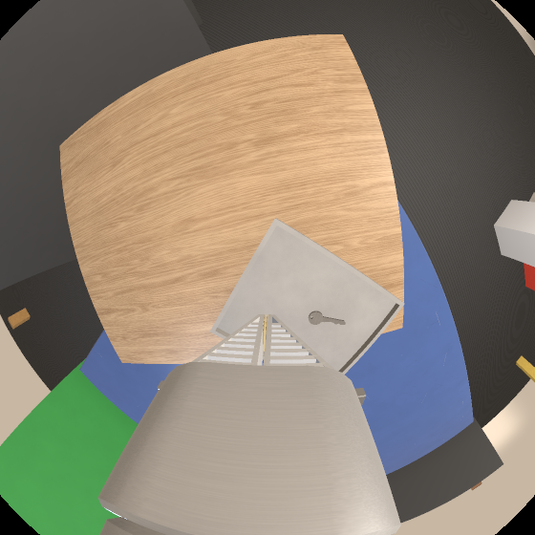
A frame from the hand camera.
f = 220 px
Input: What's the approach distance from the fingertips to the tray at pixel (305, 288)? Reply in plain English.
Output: Along the gripper's pointing direction, the tray lies ahead of the fingertips by 10.7 cm.
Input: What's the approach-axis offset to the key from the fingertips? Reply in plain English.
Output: In the gripper's forward direction, the gap from the tips to the key measures 10.4 cm.
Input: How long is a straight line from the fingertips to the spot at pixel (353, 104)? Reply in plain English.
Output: From the fingertips, the distance to the spot at pixel (353, 104) comes to 26.7 cm.
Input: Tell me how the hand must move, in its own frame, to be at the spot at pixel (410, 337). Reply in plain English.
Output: Measured from the fingertips in the gripper frame, the spot at pixel (410, 337) lies 22.1 cm right, 9.5 cm down and 10.8 cm forward.
